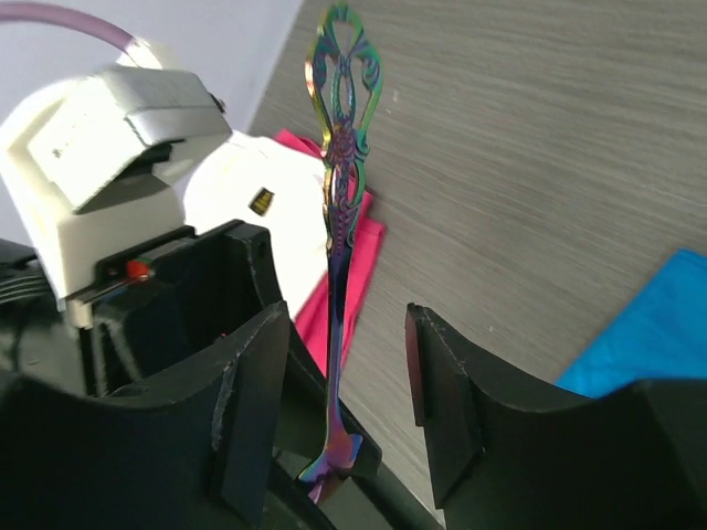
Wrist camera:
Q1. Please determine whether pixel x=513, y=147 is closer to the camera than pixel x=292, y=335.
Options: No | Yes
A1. No

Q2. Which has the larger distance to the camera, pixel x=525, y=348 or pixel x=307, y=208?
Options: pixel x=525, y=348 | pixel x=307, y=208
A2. pixel x=307, y=208

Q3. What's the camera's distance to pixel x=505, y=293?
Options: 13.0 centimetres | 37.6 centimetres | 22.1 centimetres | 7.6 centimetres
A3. 37.6 centimetres

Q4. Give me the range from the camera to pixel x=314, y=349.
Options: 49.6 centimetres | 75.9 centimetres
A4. 49.6 centimetres

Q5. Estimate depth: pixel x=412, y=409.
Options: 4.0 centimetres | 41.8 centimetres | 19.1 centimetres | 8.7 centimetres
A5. 41.8 centimetres

